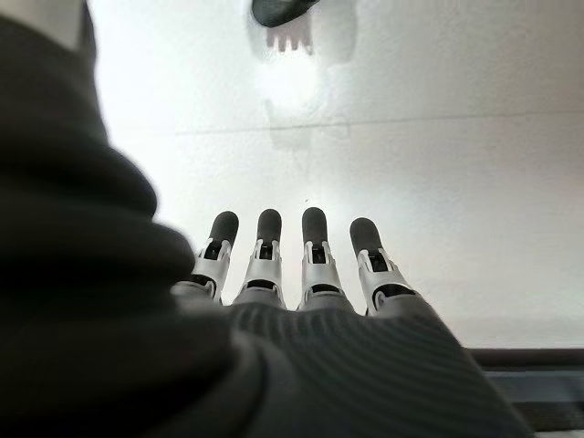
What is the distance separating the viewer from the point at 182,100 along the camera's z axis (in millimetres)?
477

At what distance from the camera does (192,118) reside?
0.49 metres
